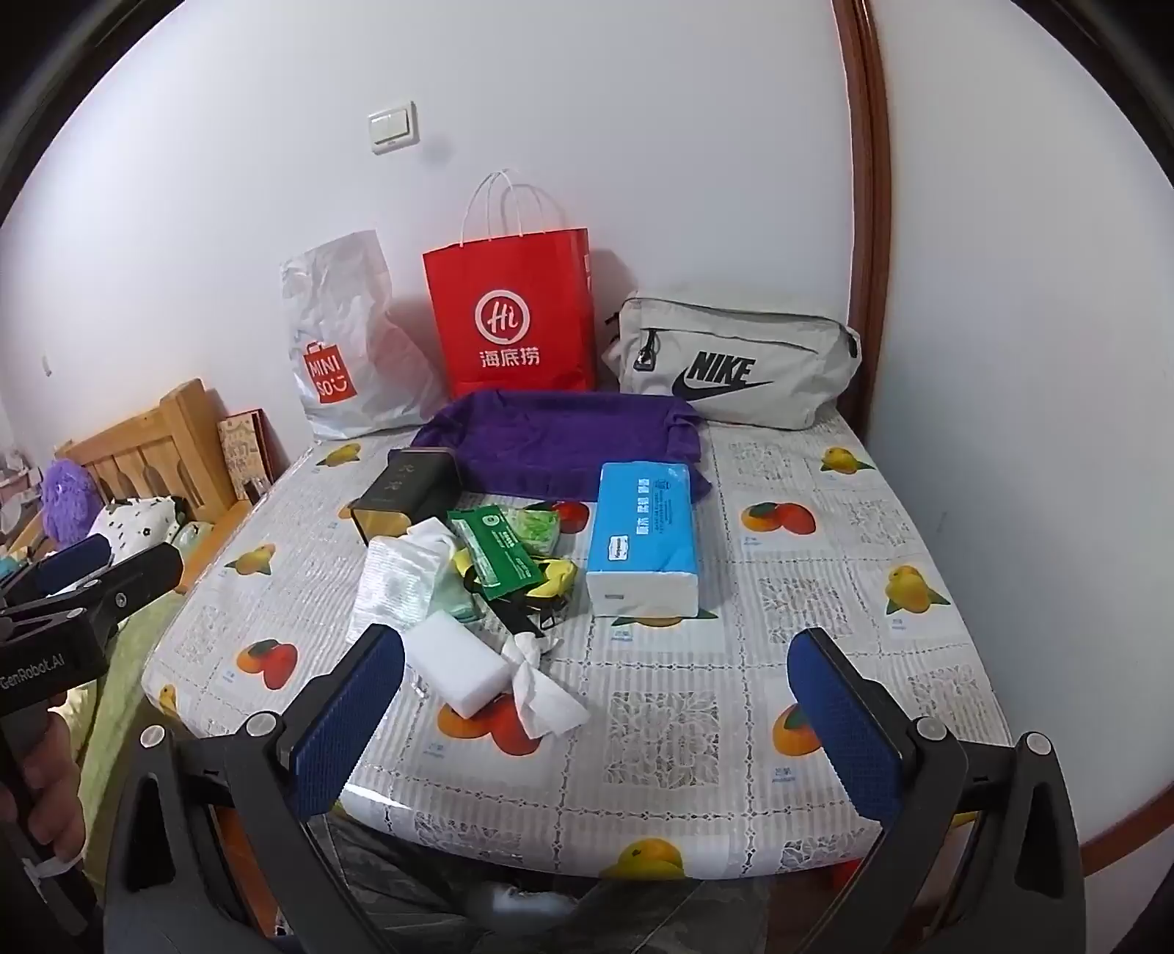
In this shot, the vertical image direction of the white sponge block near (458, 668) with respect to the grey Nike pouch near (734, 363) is down.
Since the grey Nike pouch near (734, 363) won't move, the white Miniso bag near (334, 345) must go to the right in the image to meet it.
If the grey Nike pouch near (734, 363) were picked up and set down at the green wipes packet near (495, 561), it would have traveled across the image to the left.
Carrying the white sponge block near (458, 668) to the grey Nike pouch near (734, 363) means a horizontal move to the right in the frame.
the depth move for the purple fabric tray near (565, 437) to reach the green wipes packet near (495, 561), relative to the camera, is closer
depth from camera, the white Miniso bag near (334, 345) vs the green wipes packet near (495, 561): farther
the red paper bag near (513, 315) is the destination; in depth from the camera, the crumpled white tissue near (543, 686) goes farther
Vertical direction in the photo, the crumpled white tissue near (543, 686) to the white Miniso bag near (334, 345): up.
